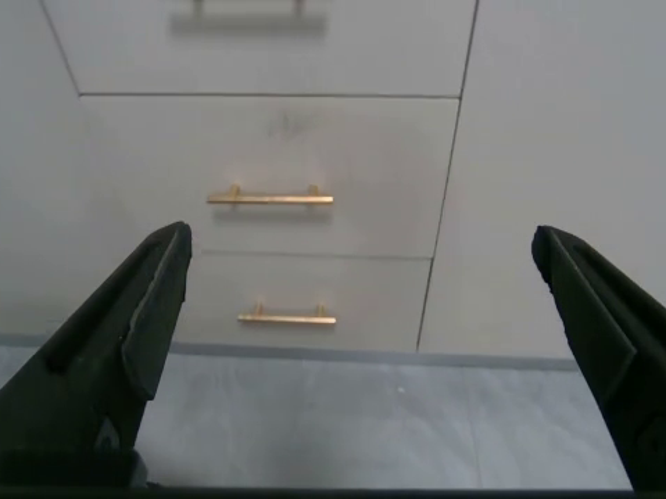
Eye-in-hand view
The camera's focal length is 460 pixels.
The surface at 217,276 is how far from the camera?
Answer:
68.6 centimeters
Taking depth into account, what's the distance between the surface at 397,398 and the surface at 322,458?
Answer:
15.2 centimeters
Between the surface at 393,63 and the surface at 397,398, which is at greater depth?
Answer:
the surface at 397,398
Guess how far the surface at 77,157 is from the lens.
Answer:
55.0 centimeters
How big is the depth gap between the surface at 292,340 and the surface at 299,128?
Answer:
30.4 centimeters
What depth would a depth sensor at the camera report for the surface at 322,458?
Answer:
67.4 centimeters
